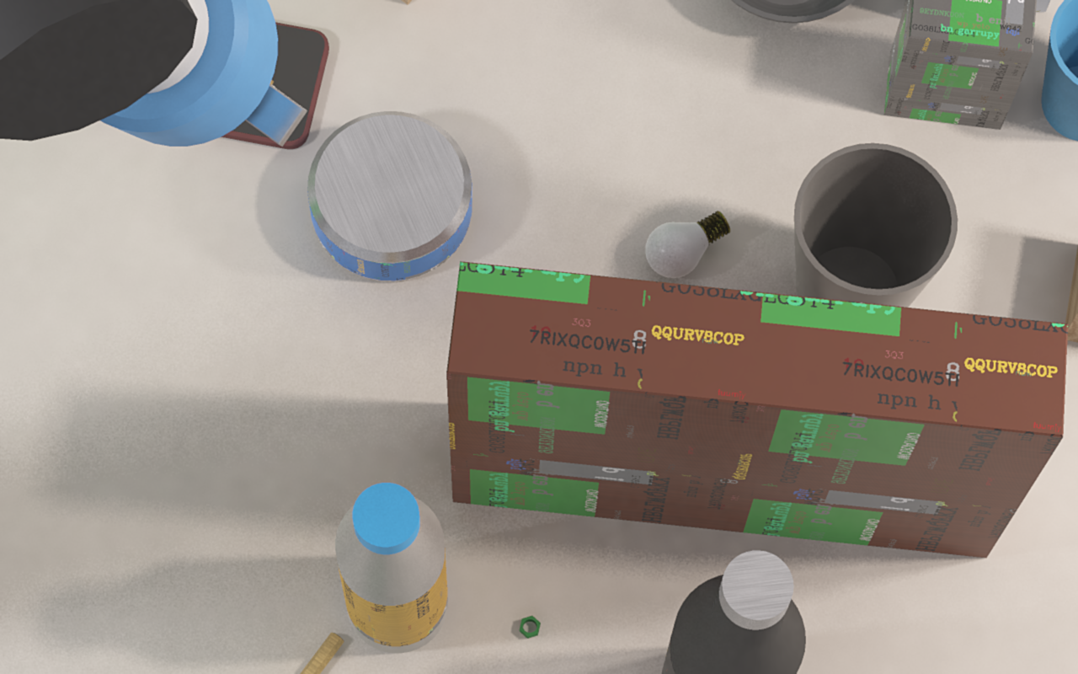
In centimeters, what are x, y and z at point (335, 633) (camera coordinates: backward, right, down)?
(-138.7, -10.1, 14.8)

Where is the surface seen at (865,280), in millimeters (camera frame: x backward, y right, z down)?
(-1458, 171, -30)

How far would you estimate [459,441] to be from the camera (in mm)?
1320

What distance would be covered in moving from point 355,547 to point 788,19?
1.310 ft

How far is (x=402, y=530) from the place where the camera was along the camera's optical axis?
1.245m

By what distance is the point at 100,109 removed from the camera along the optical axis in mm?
945

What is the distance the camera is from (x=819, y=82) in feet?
4.923

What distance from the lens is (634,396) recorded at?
48.44 inches

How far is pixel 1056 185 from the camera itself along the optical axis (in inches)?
58.36

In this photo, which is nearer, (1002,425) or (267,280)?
(1002,425)

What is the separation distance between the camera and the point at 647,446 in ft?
4.255

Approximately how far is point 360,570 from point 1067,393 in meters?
0.400

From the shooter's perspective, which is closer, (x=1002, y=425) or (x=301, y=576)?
(x=1002, y=425)

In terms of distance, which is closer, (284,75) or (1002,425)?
(1002,425)

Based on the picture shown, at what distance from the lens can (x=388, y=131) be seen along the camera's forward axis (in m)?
1.449

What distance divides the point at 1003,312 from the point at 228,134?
41.8 centimetres

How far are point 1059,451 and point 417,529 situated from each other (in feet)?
1.214
